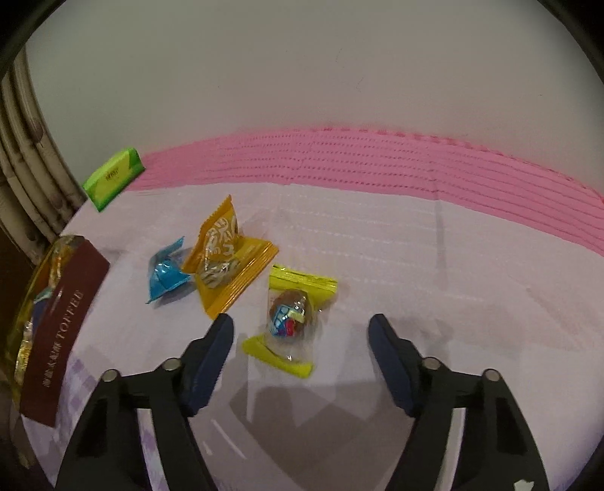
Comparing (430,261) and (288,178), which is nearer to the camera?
(430,261)

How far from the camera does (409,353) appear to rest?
7.8 centimetres

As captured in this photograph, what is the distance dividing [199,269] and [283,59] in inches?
11.96

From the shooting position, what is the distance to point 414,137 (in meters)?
0.264

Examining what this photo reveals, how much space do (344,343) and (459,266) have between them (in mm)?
99

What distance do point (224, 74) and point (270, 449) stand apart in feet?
1.451

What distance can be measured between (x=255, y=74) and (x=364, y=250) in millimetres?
309

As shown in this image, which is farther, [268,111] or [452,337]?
[268,111]

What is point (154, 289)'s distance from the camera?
0.483ft

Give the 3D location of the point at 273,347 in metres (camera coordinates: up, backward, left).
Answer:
(-0.050, -0.117, 0.015)

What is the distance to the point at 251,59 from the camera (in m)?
0.249

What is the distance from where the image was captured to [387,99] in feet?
0.818

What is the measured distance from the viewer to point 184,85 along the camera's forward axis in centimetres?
29.7

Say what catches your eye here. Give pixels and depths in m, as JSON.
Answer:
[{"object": "yellow-edged candy packet", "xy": [290, 317], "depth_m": 0.115}, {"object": "blue packet", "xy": [165, 275], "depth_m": 0.149}, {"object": "orange packet", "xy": [226, 260], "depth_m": 0.151}]

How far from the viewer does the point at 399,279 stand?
142 mm

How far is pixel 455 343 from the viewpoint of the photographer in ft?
0.354

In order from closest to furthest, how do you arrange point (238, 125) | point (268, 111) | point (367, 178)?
1. point (367, 178)
2. point (268, 111)
3. point (238, 125)

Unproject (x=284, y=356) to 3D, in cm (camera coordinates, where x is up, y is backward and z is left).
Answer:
(-5.4, -11.6, 0.9)
